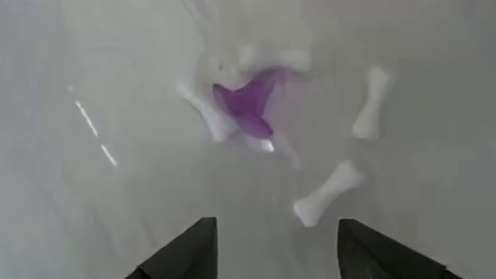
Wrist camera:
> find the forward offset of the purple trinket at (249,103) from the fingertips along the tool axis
3.8 centimeters
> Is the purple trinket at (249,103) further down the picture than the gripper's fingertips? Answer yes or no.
no
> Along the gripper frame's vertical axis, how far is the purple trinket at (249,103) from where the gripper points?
2.9 centimeters up
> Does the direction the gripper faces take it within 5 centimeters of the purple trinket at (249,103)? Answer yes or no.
yes
